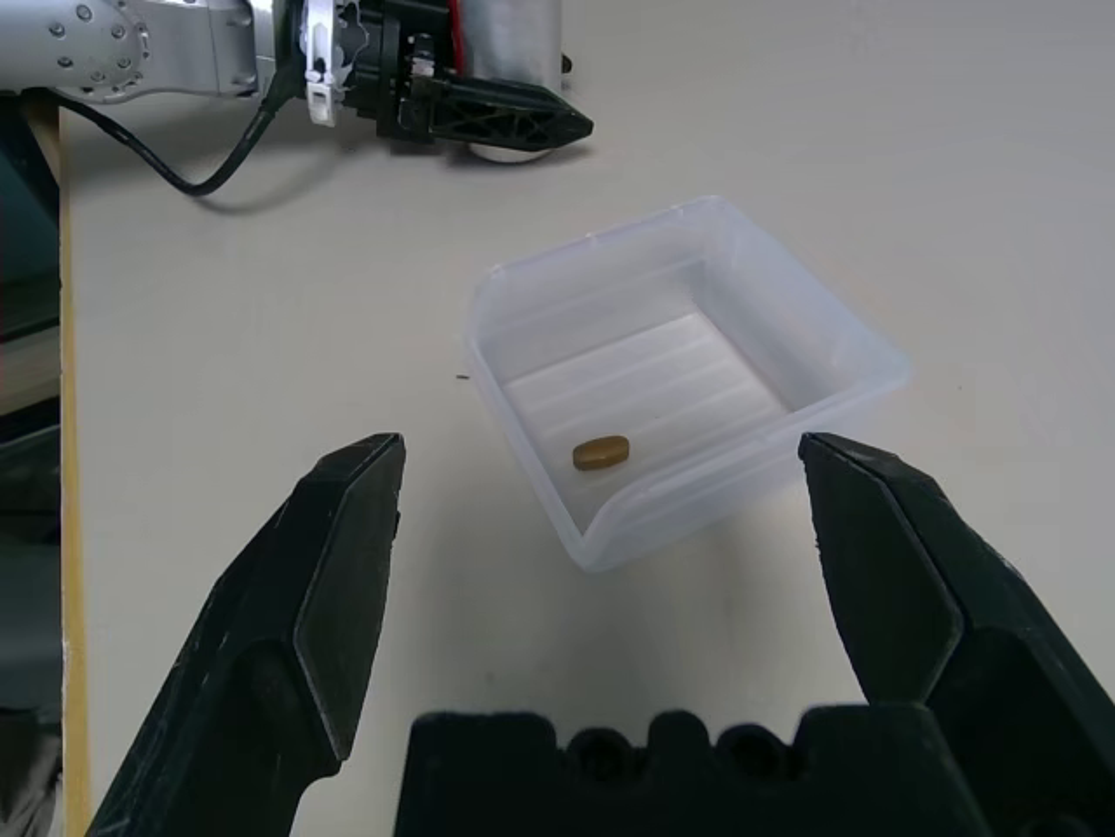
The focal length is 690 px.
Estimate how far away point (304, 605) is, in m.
0.077
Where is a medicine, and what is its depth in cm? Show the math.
Position in the image: (600, 454)
Edge pixels: (572, 459), (630, 447)
Span in the image = √((630 - 572)² + (459 - 447)²) = 59 px
Actual span ≈ 1.8 cm
Distance from the camera = focal length × actual span / span in the image = 690 × 1.8 / 59 = 21.1 cm
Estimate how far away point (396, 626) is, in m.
0.190
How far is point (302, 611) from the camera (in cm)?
7.6
